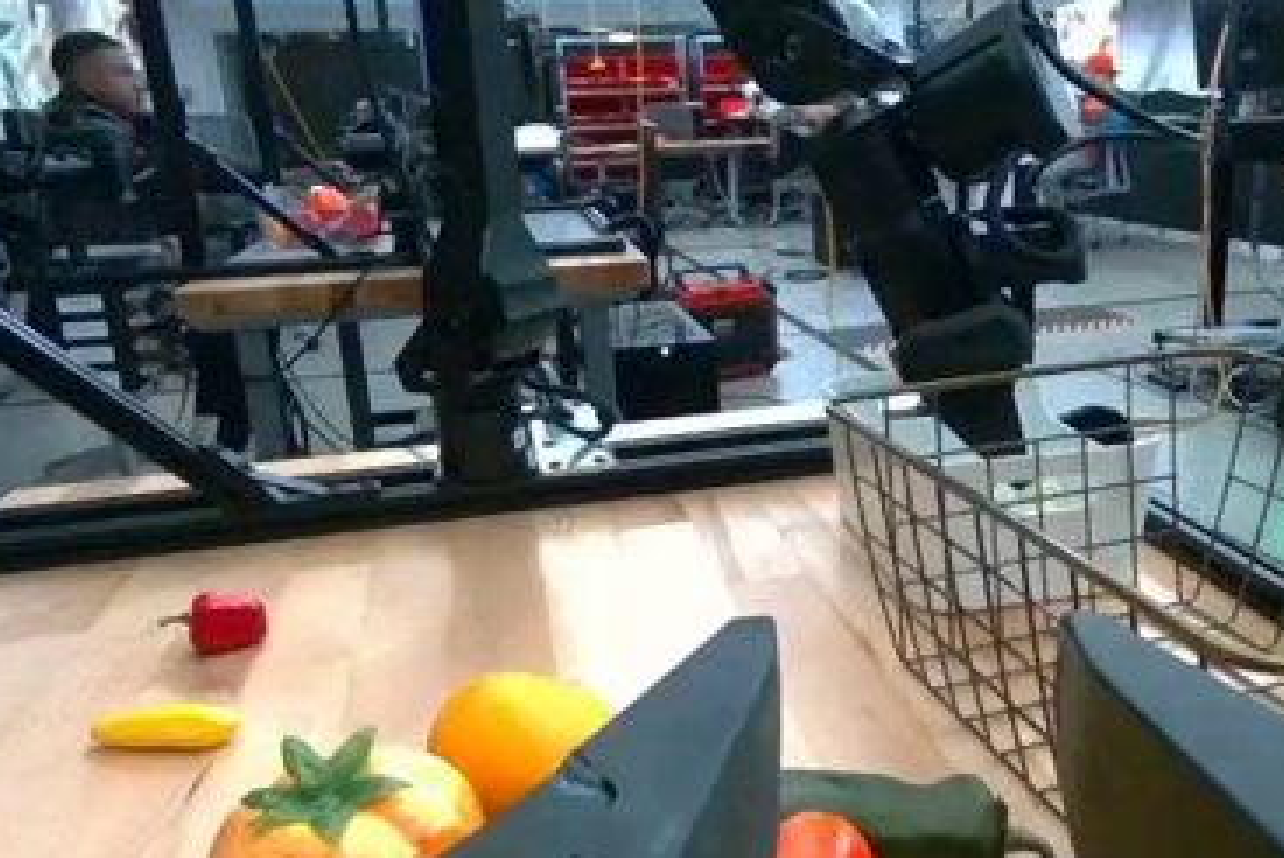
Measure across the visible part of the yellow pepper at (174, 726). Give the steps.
True size ~ 6.7 cm
Edge pixels: (92, 726), (236, 726)
Apparent size = 236 - 92 = 144 px
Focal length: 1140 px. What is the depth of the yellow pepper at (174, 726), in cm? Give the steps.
Depth = focal length * true size / apparent size = 1140 * 6.7 / 144 = 53.0 cm
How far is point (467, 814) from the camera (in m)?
0.363
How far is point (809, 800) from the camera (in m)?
0.404
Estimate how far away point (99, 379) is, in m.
0.783
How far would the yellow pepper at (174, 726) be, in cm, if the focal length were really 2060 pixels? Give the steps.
Depth = focal length * true size / apparent size = 2060 * 6.7 / 144 = 95.8 cm
